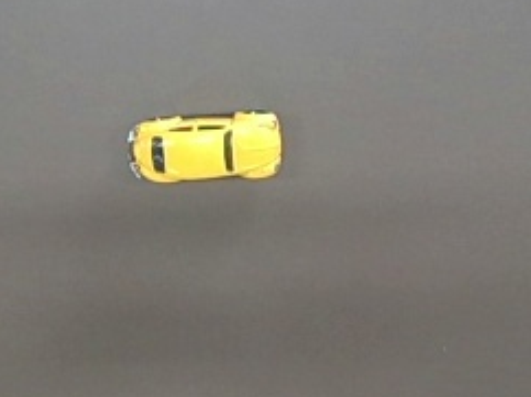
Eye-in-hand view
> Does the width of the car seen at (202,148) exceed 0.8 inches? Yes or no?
Yes.
